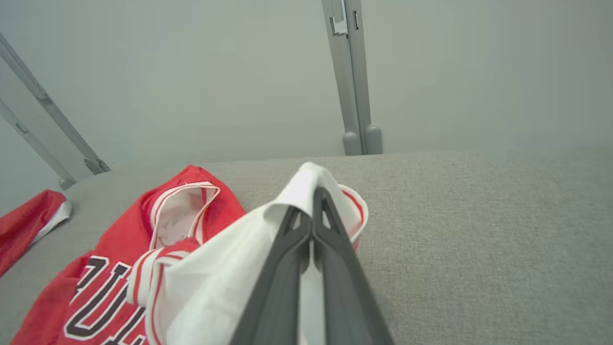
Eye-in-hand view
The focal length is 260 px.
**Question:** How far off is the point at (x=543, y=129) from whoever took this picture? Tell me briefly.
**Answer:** About 53.4 cm from the camera.

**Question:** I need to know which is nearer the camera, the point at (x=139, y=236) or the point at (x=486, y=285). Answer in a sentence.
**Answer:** The point at (x=486, y=285) is closer to the camera.

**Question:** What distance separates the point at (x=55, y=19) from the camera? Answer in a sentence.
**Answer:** The camera is 61.6 cm from the point at (x=55, y=19).

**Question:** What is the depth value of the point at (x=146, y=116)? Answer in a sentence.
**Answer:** I'd say 75.0 cm.

